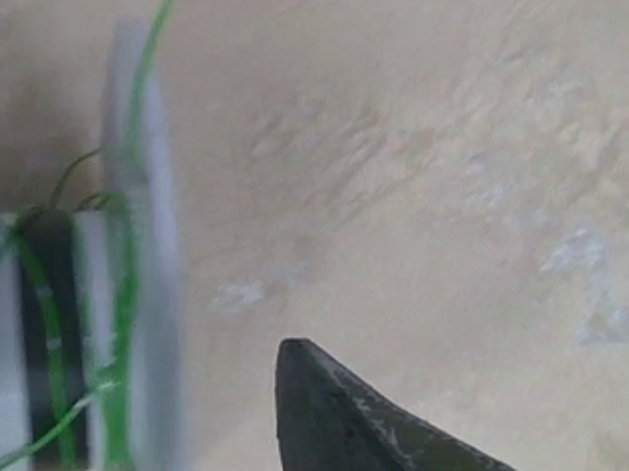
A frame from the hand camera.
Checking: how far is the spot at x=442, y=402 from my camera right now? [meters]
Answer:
0.410 m
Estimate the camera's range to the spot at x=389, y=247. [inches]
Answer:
15.7 in
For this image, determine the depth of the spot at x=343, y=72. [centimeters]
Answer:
39.1 cm
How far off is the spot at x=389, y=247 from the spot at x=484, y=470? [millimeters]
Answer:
302 mm
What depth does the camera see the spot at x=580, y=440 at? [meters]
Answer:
0.431 m
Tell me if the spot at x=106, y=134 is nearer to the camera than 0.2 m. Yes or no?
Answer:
no
